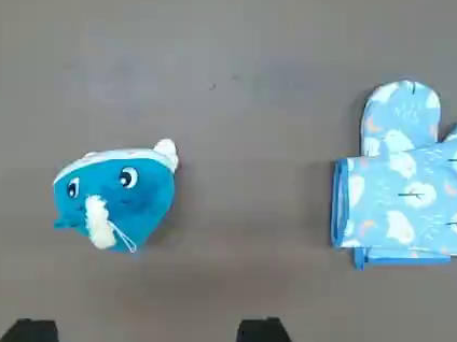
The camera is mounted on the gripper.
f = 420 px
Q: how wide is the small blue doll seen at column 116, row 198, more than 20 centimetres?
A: no
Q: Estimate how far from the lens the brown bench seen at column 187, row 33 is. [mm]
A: ~584 millimetres
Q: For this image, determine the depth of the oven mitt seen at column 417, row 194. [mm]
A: ~572 millimetres
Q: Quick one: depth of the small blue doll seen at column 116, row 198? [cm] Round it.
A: ~43 centimetres
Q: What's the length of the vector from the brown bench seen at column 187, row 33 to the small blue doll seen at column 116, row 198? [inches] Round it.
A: ~11 inches
